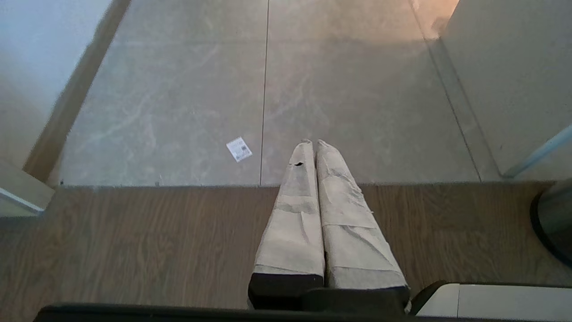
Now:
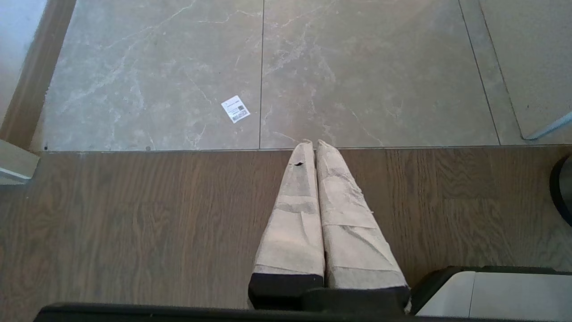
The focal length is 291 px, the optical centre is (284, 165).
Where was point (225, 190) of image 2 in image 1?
[228, 222]
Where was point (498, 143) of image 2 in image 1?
[478, 180]
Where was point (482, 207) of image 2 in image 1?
[470, 239]
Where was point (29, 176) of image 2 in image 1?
[43, 208]
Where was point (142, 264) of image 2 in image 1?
[143, 293]
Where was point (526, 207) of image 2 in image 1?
[511, 238]
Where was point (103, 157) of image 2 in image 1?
[114, 191]
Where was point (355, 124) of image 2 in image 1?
[348, 163]
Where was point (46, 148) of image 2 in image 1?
[62, 183]
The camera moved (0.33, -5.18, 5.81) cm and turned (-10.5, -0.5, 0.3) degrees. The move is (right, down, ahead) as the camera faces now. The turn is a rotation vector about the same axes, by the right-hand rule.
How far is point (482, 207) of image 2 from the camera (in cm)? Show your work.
In image 1: (470, 239)
Lens distortion: small
Corrected for the turn = (470, 239) rotated by (10.5, 0.5, -0.3) degrees = (468, 183)
Parallax in y = 183 - 207 = -24 px
Pixels from centre = 183 - 165 = 18 px
Depth = (focal length * move down - pixels from centre * move ahead) / parallax = (291 * (-5.18) - 18 * 5.81) / (-24) = (-1507.38 - 104.58) / (-24) = -1611.96 / (-24) = 67.2 cm
